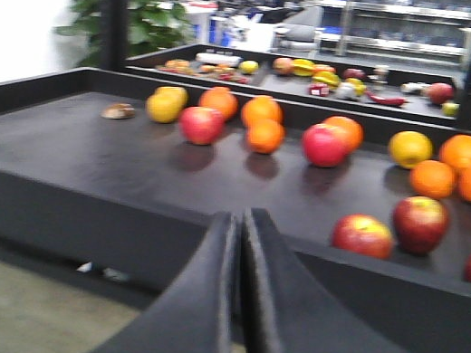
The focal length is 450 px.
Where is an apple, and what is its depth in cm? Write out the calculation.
Pixel: (360, 233)
Opposite edges: (335, 226), (392, 241)
Apparent size = sqrt((392 - 335)**2 + (241 - 226)**2) = 59 px
Physical size ~ 7.2 cm
Depth = focal length * physical size / apparent size = 450 * 7.2 / 59 = 54.9 cm
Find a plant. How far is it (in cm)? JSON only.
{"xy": [158, 24], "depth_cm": 266.6}
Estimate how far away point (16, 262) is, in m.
0.767
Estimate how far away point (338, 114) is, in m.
1.171
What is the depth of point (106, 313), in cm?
73.5
